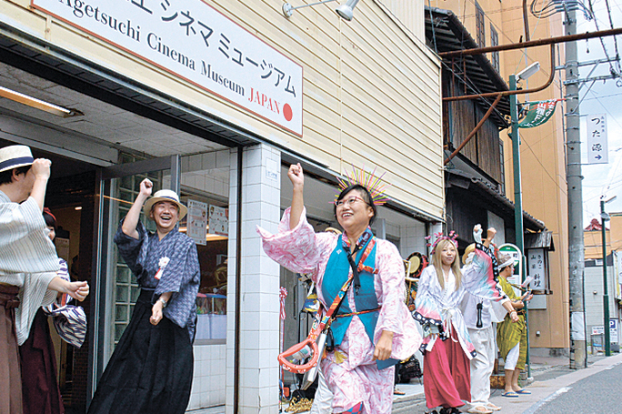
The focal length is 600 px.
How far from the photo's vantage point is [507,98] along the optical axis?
1596 centimetres

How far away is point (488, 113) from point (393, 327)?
10109mm

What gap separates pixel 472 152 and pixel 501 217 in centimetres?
398

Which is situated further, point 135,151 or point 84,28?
point 135,151

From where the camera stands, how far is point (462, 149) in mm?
13797

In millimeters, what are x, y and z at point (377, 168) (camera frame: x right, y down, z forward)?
(969, -551, 8830)

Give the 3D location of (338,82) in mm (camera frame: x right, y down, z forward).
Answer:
(356, -1610, 7903)

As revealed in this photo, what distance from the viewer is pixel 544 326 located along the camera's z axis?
21.9 meters

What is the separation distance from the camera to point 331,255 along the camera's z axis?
140 inches

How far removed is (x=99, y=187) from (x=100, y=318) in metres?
1.29

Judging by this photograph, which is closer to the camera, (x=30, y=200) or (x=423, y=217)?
(x=30, y=200)

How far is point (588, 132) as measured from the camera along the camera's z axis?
1964 cm

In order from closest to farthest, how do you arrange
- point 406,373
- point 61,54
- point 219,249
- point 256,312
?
point 61,54 < point 256,312 < point 219,249 < point 406,373

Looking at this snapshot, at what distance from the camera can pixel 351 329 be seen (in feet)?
11.2

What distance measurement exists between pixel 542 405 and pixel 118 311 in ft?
16.8

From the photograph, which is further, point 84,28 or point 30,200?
point 84,28

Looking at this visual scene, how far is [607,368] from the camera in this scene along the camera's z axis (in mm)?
14767

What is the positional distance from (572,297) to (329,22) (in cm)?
1076

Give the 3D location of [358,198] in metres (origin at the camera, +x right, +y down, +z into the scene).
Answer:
(0.28, -0.05, 3.60)

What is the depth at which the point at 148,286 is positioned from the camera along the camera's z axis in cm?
453

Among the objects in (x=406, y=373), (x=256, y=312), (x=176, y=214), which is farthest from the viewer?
(x=406, y=373)

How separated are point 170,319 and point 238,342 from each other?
1.44 m

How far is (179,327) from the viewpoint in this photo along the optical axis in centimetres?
454
